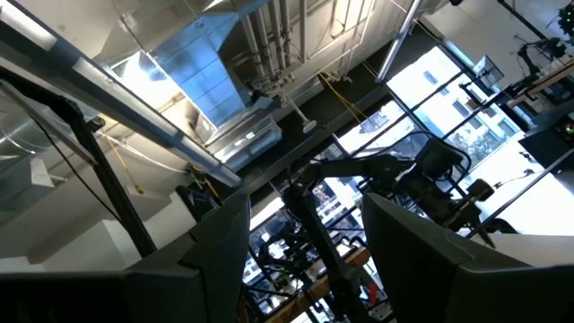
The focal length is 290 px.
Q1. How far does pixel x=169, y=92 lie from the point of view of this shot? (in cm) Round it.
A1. 314 cm

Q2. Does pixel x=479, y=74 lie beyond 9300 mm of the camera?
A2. no

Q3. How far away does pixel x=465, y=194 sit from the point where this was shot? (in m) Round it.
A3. 0.54 m

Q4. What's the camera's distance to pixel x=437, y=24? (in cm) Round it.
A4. 421 cm

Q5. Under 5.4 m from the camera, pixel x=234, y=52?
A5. yes

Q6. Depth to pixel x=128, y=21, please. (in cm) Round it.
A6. 207 cm

